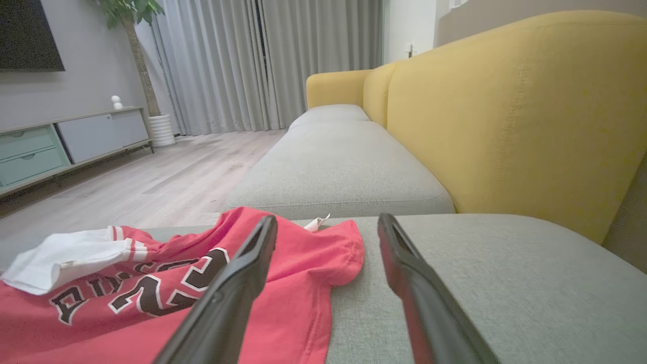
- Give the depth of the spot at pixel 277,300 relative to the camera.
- 8.5 inches
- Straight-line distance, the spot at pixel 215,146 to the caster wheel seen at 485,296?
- No caster wheel in view, so I can't say.
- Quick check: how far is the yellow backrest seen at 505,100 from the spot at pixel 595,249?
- 11.0 inches
